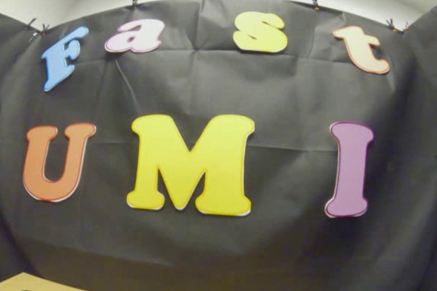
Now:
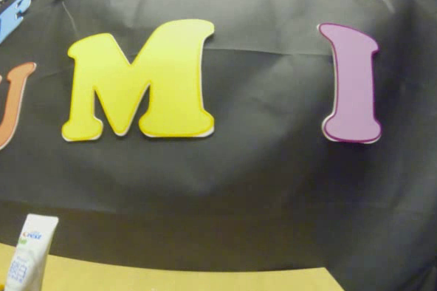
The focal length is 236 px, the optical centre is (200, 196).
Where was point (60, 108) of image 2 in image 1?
[123, 177]
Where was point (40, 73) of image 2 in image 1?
[102, 138]
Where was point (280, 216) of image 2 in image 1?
[292, 269]
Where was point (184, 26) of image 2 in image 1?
[232, 123]
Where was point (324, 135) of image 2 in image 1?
[326, 214]
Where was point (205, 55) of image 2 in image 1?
[247, 151]
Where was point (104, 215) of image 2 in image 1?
[160, 267]
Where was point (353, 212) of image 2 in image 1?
[344, 264]
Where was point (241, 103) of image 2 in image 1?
[270, 191]
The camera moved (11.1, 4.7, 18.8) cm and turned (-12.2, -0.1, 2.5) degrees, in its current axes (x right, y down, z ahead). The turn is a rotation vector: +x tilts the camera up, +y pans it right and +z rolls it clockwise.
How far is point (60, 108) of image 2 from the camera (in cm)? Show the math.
Match in image 1: (123, 177)
Lens distortion: too large to triangulate
Estimated depth ≈ 45.7 cm
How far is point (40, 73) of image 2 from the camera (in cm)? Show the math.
Match in image 1: (102, 138)
Lens distortion: too large to triangulate
Estimated depth ≈ 44.0 cm
